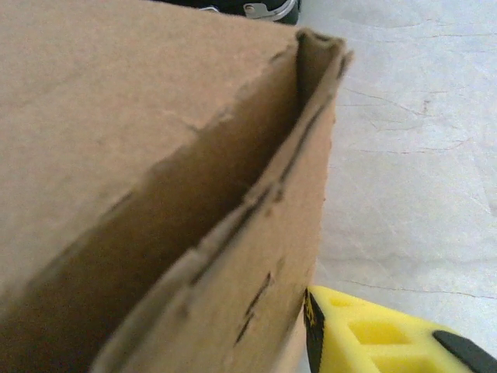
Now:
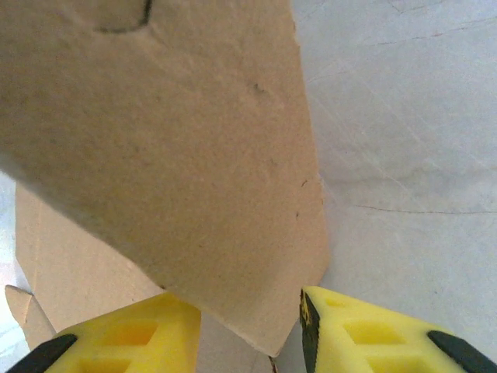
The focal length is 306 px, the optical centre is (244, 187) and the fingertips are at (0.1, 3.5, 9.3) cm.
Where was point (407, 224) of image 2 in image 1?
[385, 298]
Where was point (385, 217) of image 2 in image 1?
[368, 291]
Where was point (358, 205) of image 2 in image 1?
[345, 280]
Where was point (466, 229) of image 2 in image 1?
[429, 305]
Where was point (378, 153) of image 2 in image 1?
[362, 238]
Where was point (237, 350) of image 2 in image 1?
out of view
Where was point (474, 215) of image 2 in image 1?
[435, 294]
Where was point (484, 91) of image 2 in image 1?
[439, 200]
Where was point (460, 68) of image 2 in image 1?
[422, 181]
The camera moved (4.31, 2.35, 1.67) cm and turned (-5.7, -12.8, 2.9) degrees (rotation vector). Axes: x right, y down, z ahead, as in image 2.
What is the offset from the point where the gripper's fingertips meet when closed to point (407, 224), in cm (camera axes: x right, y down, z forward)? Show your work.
Match in image 1: (385, 298)
Lens distortion: small
With the camera's turn undone = (385, 298) rotated by (5.7, 12.8, -2.9) degrees = (478, 268)
Disparity in x = 478 - 407 = 71 px
Pixels from centre = 478 - 244 = 234 px
Depth = (focal length * move right - pixels from centre * move ahead) / disparity = (306 * 4.31 - 234 * 1.67) / 71 = (1318.86 - 390.78) / 71 = 928.08 / 71 = 13.1 cm
Right of the camera = (x - centre x) * depth / focal length = (407 - 244) * 13.1 / 306 = 7.0 cm
Down from the camera = (y - centre y) * depth / focal length = (224 - 187) * 13.1 / 306 = 1.6 cm
From the fingertips = (right, down, depth) - fingertips = (7.0, 1.6, 13.1) - (0.1, 3.5, 9.3) = (6.9, -1.9, 3.8) cm
Between the fingers? no
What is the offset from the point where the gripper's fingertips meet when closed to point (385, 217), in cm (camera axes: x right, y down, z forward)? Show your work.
Match in image 1: (368, 291)
Lens distortion: small
With the camera's turn undone = (368, 291) rotated by (5.7, 12.8, -2.9) degrees = (457, 260)
Disparity in x = 457 - 385 = 72 px
Pixels from centre = 457 - 244 = 213 px
Depth = (focal length * move right - pixels from centre * move ahead) / disparity = (306 * 4.31 - 213 * 1.67) / 72 = (1318.86 - 355.71) / 72 = 963.15 / 72 = 13.4 cm
Right of the camera = (x - centre x) * depth / focal length = (385 - 244) * 13.4 / 306 = 6.2 cm
Down from the camera = (y - centre y) * depth / focal length = (217 - 187) * 13.4 / 306 = 1.3 cm
From the fingertips = (right, down, depth) - fingertips = (6.2, 1.3, 13.4) - (0.1, 3.5, 9.3) = (6.1, -2.2, 4.1) cm
Between the fingers? no
